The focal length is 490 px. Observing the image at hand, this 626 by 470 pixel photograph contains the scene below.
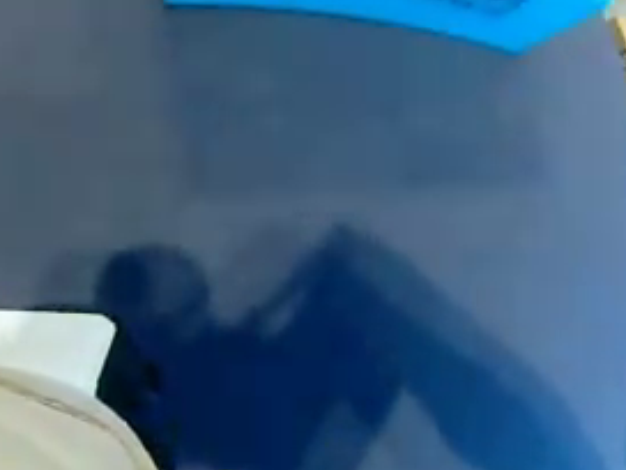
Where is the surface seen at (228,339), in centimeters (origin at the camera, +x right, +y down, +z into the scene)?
(-5.2, 6.5, 29.5)

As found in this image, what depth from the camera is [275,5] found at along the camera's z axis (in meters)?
0.339

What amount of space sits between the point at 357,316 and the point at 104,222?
18.1cm

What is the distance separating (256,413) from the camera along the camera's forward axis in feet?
0.972

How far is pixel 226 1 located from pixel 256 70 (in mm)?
57

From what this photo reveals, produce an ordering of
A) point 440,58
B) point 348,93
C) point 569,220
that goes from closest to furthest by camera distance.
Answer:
1. point 348,93
2. point 440,58
3. point 569,220

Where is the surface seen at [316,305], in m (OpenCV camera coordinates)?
(0.003, 0.047, 0.324)

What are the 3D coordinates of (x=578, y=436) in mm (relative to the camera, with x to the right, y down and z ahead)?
(314, 202, 453)

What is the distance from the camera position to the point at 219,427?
11.21 inches

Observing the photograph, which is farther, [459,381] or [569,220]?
[569,220]

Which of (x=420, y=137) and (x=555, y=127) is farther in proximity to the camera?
(x=555, y=127)

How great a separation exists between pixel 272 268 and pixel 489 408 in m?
0.235

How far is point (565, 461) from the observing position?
1.443 feet

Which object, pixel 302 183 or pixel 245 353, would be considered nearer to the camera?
pixel 245 353

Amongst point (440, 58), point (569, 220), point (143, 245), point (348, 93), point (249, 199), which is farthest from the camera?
point (569, 220)

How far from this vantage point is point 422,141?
1.263 ft

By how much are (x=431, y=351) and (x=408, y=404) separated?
0.044 m

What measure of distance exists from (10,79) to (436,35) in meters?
0.355

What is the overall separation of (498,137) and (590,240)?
0.175 m

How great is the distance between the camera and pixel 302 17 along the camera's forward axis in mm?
355

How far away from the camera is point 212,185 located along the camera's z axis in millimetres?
303

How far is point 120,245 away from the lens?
10.75 inches

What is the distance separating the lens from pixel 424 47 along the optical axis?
406mm
